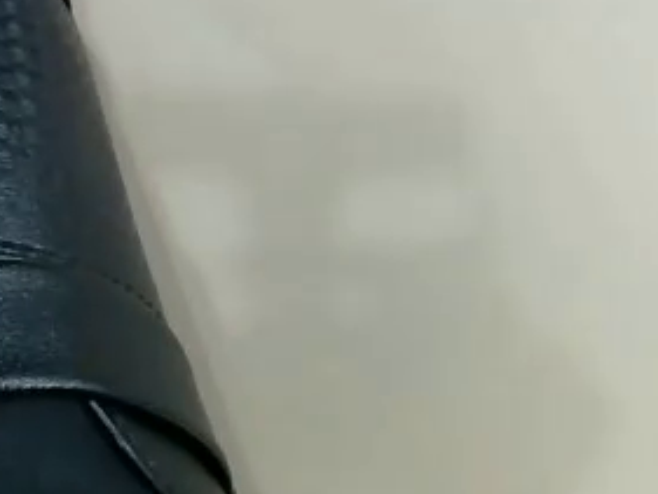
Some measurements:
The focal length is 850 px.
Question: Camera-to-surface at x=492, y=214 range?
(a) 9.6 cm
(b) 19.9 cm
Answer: b

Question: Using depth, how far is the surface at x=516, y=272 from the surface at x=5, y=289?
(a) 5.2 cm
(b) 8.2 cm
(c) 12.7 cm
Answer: c

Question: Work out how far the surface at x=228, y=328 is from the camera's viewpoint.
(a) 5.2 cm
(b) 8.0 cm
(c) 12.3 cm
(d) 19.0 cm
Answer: d

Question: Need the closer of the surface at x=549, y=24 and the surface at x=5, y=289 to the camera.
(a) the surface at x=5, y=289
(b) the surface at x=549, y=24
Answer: a

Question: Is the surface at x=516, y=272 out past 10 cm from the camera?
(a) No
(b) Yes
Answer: b

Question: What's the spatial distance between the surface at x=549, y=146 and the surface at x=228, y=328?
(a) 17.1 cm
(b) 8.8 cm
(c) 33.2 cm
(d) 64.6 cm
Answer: b

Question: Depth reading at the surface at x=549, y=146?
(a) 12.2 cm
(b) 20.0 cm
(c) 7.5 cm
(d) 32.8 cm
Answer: b

